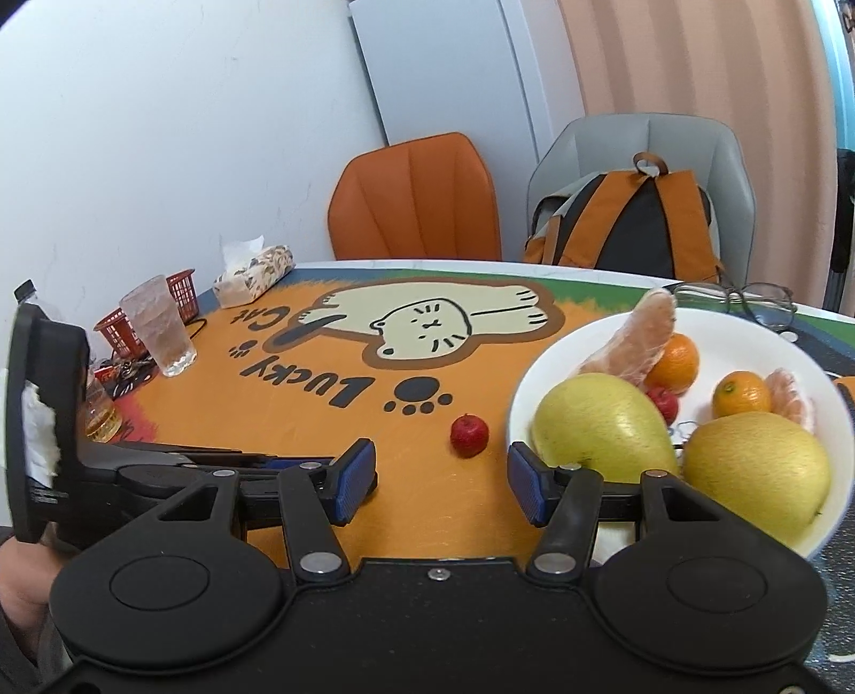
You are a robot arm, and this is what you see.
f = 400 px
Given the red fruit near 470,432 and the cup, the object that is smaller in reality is the red fruit.
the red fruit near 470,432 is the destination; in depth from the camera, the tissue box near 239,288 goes closer
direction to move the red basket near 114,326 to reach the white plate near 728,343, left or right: right
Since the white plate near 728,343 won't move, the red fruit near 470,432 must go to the right in the image to meet it.
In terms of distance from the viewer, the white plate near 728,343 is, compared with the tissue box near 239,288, closer.
